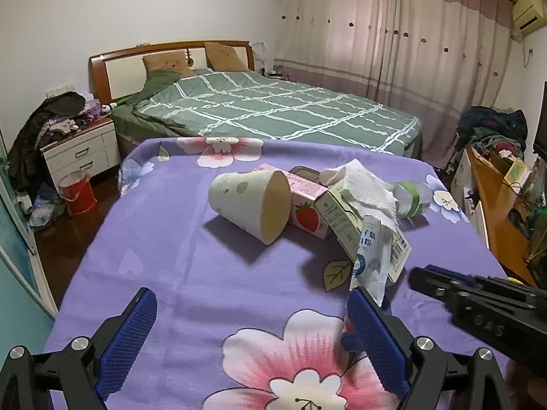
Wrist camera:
What gripper opening do I need for the white paper cup @ (256, 199) (centimetres)? Roughly is fine.
10 cm.
Say the depth of the green checked cover @ (250, 105). I need it in centimetres. Roughly is fine.
147 cm.
please estimate depth for the pink milk carton @ (306, 192)
I need it in centimetres. Roughly is fine.
29 cm.
